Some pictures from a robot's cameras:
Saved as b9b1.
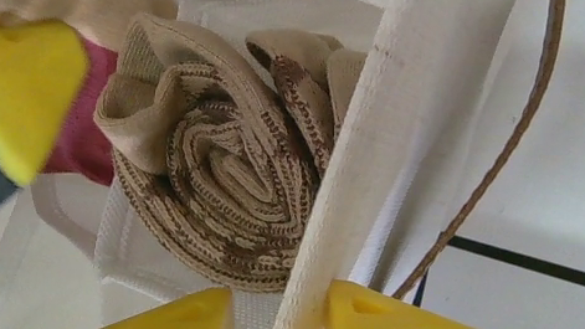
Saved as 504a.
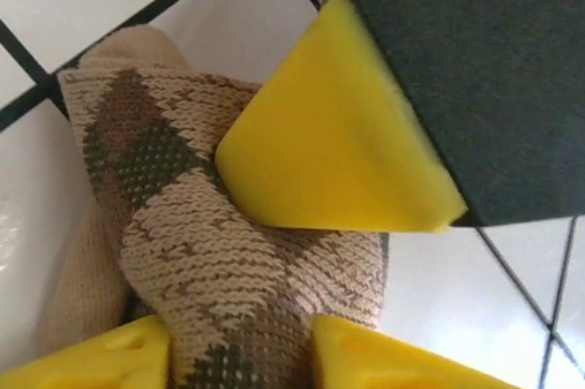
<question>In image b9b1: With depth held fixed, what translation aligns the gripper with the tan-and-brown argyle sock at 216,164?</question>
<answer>14 mm to the left and 12 mm up.</answer>
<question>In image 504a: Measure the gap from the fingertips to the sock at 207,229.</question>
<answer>23 mm.</answer>
